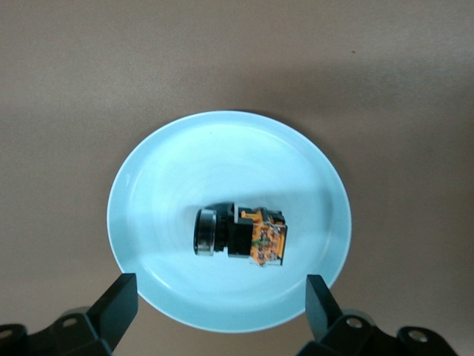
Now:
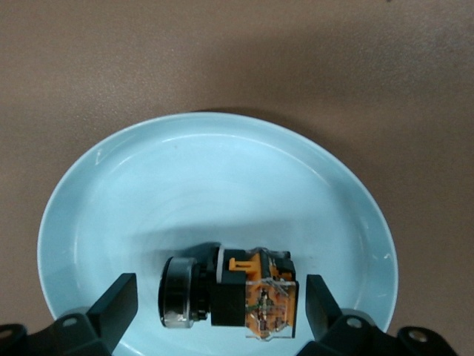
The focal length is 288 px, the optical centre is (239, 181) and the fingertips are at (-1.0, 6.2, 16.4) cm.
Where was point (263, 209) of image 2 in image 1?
[265, 180]
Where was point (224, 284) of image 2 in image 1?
[239, 224]
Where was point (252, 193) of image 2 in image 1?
[258, 168]
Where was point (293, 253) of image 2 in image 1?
[284, 212]
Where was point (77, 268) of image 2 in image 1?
[130, 217]
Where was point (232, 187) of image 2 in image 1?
[246, 163]
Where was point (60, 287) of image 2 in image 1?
[117, 229]
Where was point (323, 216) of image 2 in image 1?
[305, 188]
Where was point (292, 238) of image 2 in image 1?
[283, 202]
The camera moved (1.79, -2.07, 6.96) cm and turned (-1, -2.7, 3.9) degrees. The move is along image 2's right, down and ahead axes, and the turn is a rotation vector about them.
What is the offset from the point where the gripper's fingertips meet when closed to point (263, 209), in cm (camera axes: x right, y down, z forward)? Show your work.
Match in image 1: (265, 180)
Lens distortion: small
Corrected for the turn = (265, 180) rotated by (1, 2.7, -3.9) degrees = (278, 173)
Shift in y = 173 − 209 = -36 px
Pixels from centre = 173 − 181 = -8 px
Depth = (focal length × move down − pixels from centre × move ahead) / shift = (288 × (-2.07) − (-8) × 6.96) / (-36) = (-596.16 − (-55.68)) / (-36) = -540.48 / (-36) = 15.0 cm
Right of the camera = (x − centre x) × depth / focal length = (263 − 239) × 15.0 / 288 = 1.2 cm
Down from the camera = (y − centre y) × depth / focal length = (209 − 181) × 15.0 / 288 = 1.5 cm
From the fingertips = (right, down, depth) − fingertips = (1.2, 1.5, 15.0) − (-1.0, 6.2, 16.4) = (2.2, -4.7, -1.4) cm
Between the fingers? no
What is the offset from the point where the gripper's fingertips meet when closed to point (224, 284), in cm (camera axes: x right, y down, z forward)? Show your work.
Match in image 1: (239, 224)
Lens distortion: small
Corrected for the turn = (239, 224) rotated by (1, 2.7, -3.9) degrees = (255, 218)
Shift in y = 218 − 284 = -66 px
Pixels from centre = 218 − 181 = 37 px
Depth = (focal length × move down − pixels from centre × move ahead) / shift = (288 × (-2.07) − 37 × 6.96) / (-66) = (-596.16 − 257.52) / (-66) = -853.68 / (-66) = 12.9 cm
Right of the camera = (x − centre x) × depth / focal length = (224 − 239) × 12.9 / 288 = -0.7 cm
Down from the camera = (y − centre y) × depth / focal length = (284 − 181) × 12.9 / 288 = 4.6 cm
From the fingertips = (right, down, depth) − fingertips = (-0.7, 4.6, 12.9) − (-1.0, 6.2, 16.4) = (0.3, -1.6, -3.5) cm
Between the fingers? no
